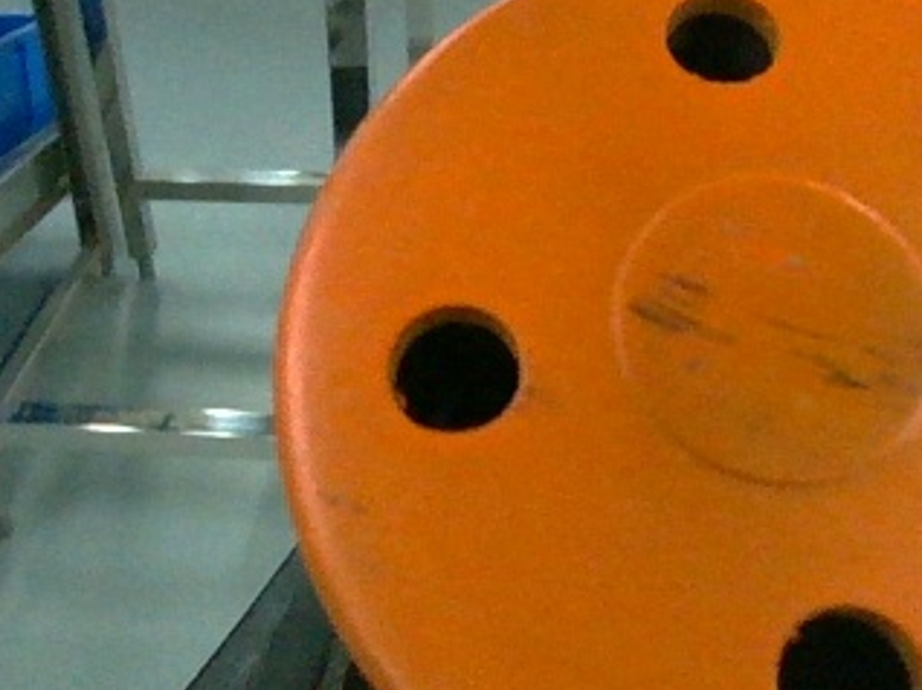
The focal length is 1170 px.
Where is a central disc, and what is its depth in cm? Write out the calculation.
Position in the image: (781, 320)
Edge pixels: (766, 174), (797, 483)
Size in pixels = sqrt((797 - 766)^2 + (483 - 174)^2) = 311 px
True size: about 2.2 cm
Distance from the camera = focal length * true size / size in pixels = 1170 * 2.2 / 311 = 8.3 cm
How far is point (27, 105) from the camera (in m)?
1.80
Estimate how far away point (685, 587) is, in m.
0.07
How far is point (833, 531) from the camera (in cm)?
7.5
